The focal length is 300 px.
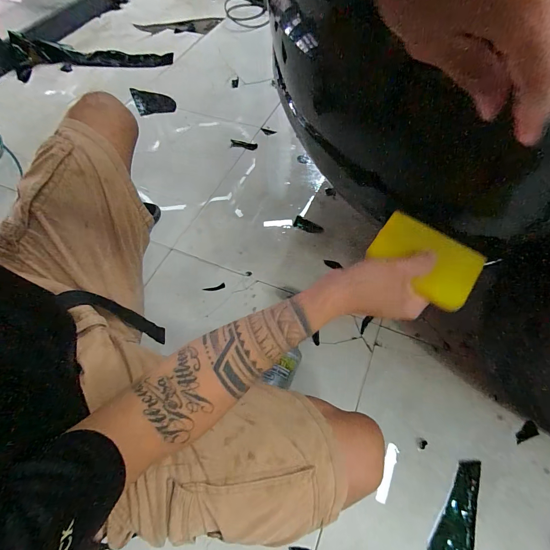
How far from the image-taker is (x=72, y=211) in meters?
0.42

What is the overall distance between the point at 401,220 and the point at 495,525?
592 millimetres

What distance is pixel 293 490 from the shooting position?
13.37 inches

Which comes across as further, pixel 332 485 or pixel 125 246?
pixel 125 246

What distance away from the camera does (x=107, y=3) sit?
1797mm

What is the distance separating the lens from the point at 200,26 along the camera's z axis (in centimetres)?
160.6

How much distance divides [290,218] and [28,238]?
0.64 m

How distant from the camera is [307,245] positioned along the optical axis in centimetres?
86.0

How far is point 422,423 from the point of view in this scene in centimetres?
61.3

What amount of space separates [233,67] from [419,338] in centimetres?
137.8

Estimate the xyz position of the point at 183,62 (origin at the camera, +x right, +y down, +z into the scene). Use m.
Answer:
(-0.423, -0.980, 1.399)

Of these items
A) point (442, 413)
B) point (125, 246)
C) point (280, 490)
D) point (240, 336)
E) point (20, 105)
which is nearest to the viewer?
point (240, 336)

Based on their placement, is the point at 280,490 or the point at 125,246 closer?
the point at 280,490

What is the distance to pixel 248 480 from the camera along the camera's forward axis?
338 millimetres

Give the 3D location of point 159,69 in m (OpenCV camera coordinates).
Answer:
(-0.526, -0.938, 1.383)

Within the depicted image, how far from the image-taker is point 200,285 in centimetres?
80.0

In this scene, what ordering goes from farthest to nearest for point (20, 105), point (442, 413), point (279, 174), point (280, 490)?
point (20, 105) > point (279, 174) > point (442, 413) > point (280, 490)

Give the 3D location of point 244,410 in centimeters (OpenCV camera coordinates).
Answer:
(-4.0, 17.6, 39.3)

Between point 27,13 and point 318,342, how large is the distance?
2.25 metres

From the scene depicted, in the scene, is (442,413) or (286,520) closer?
(286,520)

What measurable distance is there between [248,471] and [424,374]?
1.565 ft

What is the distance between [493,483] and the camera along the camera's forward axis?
55.8 cm

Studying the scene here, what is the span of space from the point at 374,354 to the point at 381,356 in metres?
0.01
